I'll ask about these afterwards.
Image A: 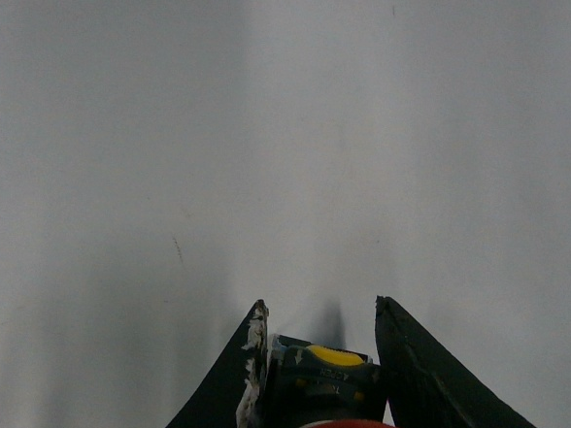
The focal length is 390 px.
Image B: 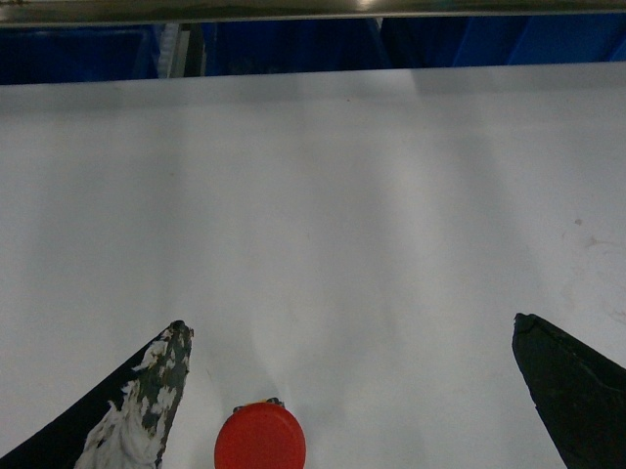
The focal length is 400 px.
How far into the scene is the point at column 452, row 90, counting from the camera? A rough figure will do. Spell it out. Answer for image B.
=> thirty-five centimetres
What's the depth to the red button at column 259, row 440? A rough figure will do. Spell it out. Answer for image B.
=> sixteen centimetres
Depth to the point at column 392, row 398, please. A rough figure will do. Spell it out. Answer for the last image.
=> twenty-four centimetres
